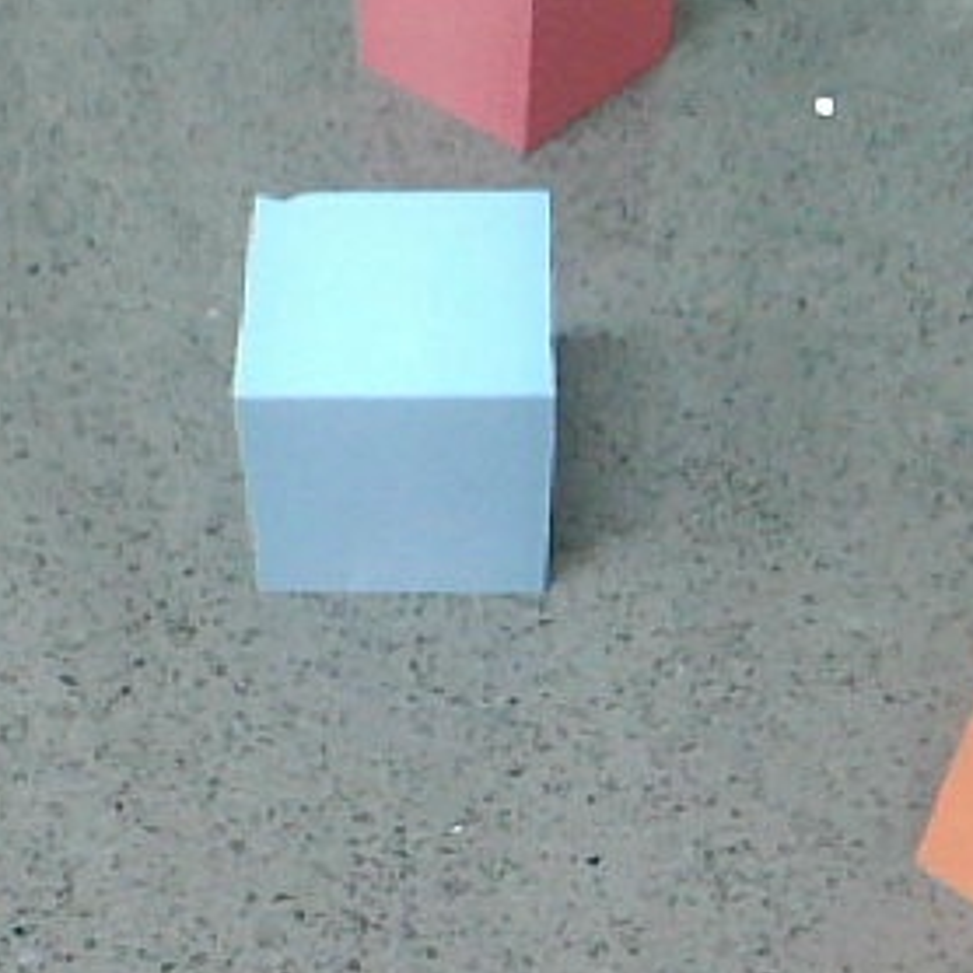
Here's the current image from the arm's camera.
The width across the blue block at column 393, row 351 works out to 60 millimeters.
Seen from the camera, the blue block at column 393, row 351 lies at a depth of 330 millimeters.
